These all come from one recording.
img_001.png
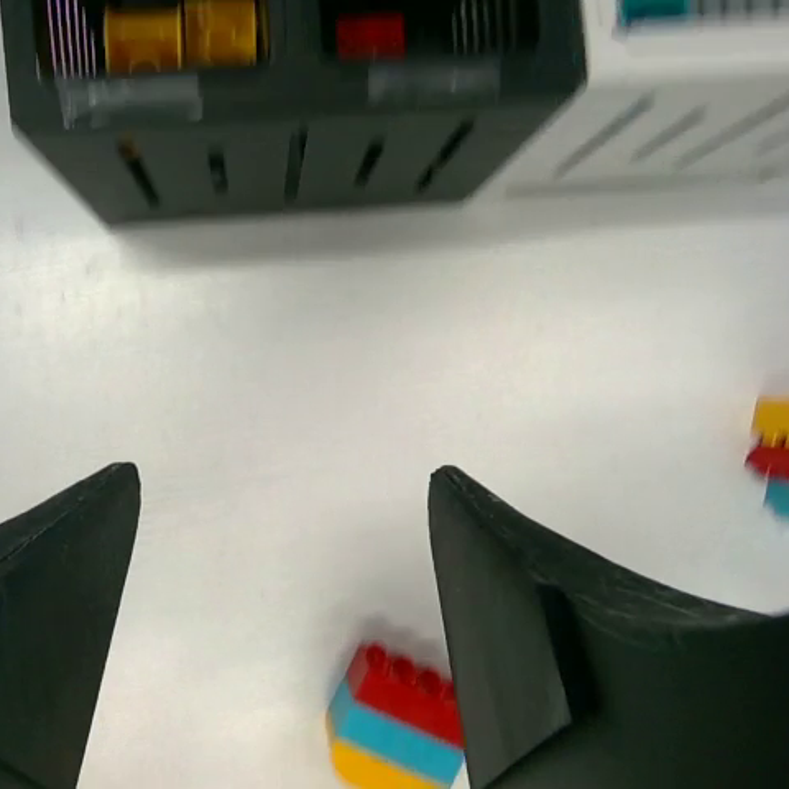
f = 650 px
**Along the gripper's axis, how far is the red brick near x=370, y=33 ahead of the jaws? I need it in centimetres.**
24.4

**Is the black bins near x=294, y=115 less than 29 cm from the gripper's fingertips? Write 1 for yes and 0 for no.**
1

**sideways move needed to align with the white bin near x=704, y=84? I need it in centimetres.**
14.6 to the right

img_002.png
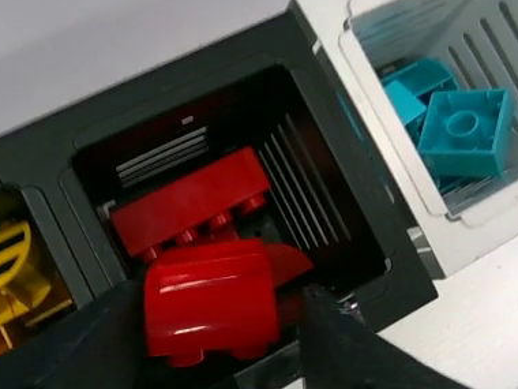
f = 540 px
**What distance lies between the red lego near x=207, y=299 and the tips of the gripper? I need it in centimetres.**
1.1

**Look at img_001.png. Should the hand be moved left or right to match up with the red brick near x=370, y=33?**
right

